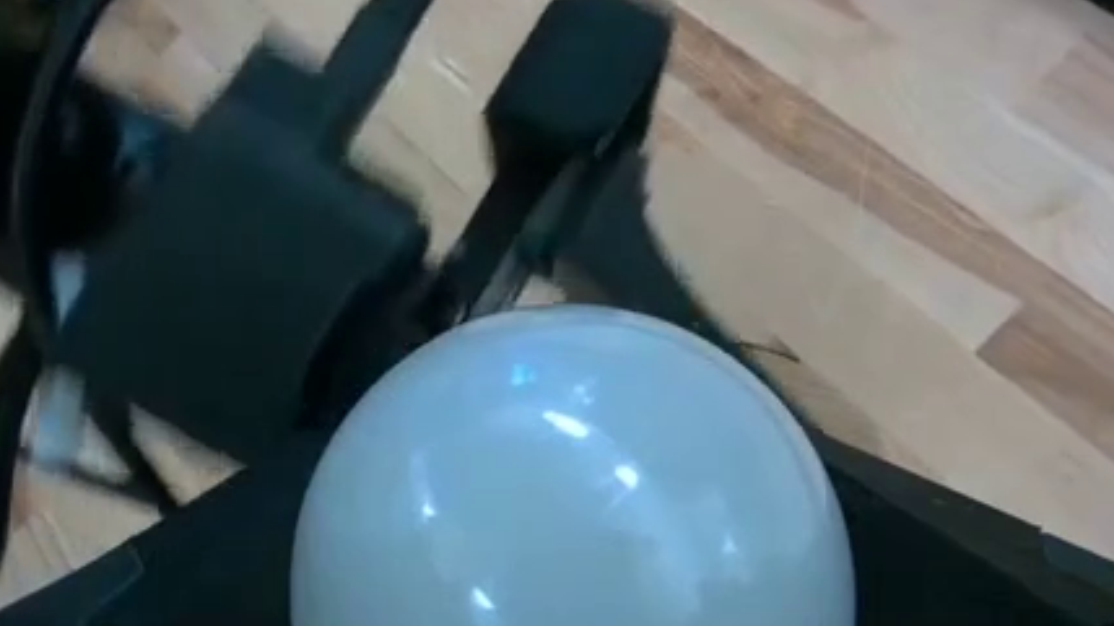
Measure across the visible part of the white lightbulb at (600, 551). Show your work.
True size ~ 5.5 cm
Opposite edges: (294, 551), (850, 551)
Apparent size = 850 - 294 = 556 px
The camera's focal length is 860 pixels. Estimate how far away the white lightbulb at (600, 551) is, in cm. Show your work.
Depth = focal length * true size / apparent size = 860 * 5.5 / 556 = 8.5 cm
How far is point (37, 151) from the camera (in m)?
0.148
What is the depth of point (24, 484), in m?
0.461
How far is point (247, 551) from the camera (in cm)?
7.6
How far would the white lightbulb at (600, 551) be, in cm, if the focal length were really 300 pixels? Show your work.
Depth = focal length * true size / apparent size = 300 * 5.5 / 556 = 3.0 cm
